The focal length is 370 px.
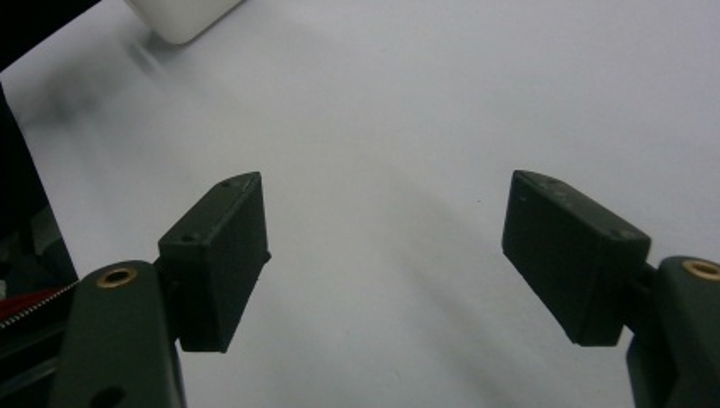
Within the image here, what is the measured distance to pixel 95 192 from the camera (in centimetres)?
27.0

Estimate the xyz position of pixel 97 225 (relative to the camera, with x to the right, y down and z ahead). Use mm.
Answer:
(-180, 15, 252)

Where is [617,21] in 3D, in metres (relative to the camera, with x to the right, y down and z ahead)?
(0.150, -0.106, 0.213)

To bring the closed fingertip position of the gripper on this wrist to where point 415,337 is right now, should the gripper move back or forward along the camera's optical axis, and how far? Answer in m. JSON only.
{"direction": "forward", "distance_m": 0.044}

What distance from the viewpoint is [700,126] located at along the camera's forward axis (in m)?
0.167

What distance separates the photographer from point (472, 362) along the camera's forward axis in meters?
0.145

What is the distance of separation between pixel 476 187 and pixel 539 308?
64mm

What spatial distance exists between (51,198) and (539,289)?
342mm

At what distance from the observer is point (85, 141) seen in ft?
1.010

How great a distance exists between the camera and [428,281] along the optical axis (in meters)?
0.167

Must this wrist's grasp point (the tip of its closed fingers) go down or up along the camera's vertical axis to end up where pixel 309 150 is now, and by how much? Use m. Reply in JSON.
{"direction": "up", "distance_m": 0.040}

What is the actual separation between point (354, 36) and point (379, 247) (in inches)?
6.89

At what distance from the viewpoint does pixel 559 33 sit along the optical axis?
220 mm

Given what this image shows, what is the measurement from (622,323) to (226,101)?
0.277 meters

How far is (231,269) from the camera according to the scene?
8.2cm

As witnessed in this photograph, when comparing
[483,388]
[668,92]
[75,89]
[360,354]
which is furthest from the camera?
[75,89]

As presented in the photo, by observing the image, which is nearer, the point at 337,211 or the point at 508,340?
the point at 508,340

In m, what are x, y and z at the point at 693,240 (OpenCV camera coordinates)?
(0.131, 0.015, 0.144)

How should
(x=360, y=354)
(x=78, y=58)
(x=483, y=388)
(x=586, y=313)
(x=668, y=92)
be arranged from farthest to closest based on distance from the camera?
(x=78, y=58)
(x=668, y=92)
(x=360, y=354)
(x=483, y=388)
(x=586, y=313)

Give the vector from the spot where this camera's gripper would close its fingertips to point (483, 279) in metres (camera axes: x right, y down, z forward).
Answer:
(0.045, 0.027, 0.048)

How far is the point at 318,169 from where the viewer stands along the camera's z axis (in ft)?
0.723

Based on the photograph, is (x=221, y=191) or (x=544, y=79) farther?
(x=544, y=79)

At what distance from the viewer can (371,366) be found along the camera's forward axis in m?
0.156

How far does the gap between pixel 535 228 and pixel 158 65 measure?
14.13 inches

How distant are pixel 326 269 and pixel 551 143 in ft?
0.424

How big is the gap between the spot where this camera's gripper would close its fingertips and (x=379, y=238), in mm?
74

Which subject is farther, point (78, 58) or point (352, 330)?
point (78, 58)
